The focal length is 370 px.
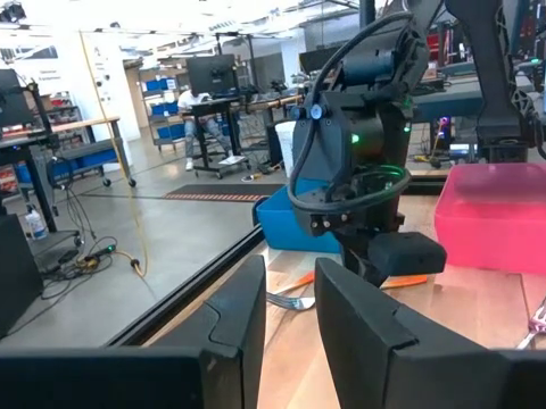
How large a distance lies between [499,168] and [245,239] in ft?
1.425

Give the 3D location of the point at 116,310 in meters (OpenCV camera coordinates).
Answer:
(-0.931, 0.633, 2.135)

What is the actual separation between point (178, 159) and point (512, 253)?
571.3 cm

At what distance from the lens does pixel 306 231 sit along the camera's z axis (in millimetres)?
372

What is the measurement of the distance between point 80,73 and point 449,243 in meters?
5.761

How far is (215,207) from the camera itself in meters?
3.713

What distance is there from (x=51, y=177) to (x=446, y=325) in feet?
12.983

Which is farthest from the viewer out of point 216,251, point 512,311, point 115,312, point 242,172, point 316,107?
point 242,172

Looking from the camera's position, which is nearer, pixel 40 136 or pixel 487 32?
pixel 487 32

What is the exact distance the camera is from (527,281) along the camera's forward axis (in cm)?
41.7

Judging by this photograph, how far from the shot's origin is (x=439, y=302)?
0.400 meters

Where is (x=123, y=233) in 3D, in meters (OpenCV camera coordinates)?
(-1.395, 0.270, 3.361)

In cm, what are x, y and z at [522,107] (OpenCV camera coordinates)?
(39.9, -15.6, 60.4)

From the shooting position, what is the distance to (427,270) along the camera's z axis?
0.340 metres

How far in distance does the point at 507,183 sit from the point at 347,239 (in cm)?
38.6

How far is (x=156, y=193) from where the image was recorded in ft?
14.905

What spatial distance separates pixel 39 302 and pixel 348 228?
8.690ft

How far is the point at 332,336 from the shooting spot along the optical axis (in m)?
0.094

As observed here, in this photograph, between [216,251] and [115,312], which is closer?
[115,312]

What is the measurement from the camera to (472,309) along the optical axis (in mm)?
383

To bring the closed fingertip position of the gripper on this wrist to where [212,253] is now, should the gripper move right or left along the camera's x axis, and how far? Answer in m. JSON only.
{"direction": "left", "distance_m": 0.456}

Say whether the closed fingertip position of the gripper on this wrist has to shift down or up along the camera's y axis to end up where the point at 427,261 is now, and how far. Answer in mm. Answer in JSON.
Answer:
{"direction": "down", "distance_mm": 32}

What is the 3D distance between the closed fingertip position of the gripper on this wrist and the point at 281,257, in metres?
0.449

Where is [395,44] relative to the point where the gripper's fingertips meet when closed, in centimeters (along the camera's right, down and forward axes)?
(10.5, -16.5, 22.9)

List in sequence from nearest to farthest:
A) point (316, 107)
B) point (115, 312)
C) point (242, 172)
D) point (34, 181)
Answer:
1. point (316, 107)
2. point (115, 312)
3. point (34, 181)
4. point (242, 172)

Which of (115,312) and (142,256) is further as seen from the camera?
(142,256)

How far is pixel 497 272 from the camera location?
0.442 metres
